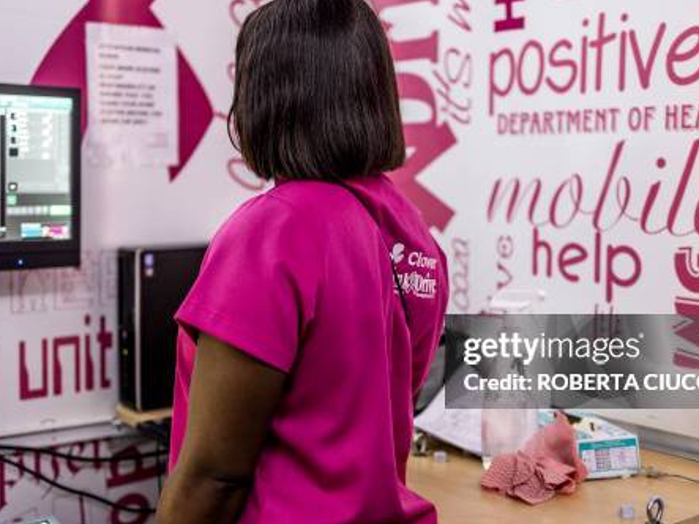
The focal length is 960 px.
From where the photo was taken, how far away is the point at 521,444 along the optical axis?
218 cm

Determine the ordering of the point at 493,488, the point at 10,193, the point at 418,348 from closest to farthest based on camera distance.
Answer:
the point at 418,348 < the point at 493,488 < the point at 10,193

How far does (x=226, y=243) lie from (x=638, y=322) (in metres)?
1.41

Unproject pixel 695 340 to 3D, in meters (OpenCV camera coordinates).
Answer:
(0.79, 0.18, 2.18)

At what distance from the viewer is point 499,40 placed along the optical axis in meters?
2.60

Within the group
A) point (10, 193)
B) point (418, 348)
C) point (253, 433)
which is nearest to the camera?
point (253, 433)

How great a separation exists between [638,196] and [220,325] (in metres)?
1.44

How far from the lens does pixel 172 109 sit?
2825mm

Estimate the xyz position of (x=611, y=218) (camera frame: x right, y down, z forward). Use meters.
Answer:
(0.64, -0.11, 2.34)

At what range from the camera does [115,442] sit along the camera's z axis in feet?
9.29

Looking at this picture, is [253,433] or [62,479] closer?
[253,433]

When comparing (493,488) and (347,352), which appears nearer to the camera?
(347,352)

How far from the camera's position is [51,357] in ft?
8.75

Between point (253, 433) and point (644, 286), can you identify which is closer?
point (253, 433)

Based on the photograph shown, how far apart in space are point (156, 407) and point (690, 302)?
145cm

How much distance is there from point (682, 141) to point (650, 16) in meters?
0.31

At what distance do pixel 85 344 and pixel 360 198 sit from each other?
1.69 metres

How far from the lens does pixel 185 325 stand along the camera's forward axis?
119cm

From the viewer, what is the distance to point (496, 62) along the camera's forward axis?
261 cm

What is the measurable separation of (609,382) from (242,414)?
146 cm

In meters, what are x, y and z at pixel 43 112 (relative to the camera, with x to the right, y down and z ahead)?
(-0.78, -0.38, 2.47)

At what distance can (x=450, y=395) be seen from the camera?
7.90 ft

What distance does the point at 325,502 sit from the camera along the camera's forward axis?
120cm
